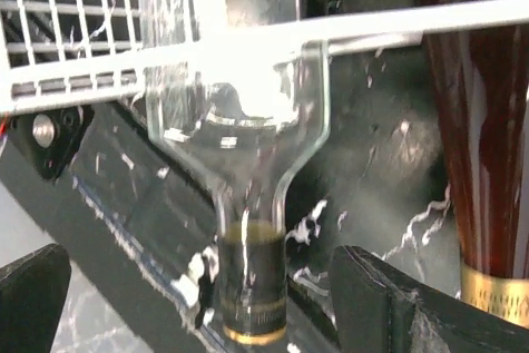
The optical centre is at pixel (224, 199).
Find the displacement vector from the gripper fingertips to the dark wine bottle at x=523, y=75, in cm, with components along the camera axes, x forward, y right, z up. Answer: (-1.2, 9.3, 5.3)
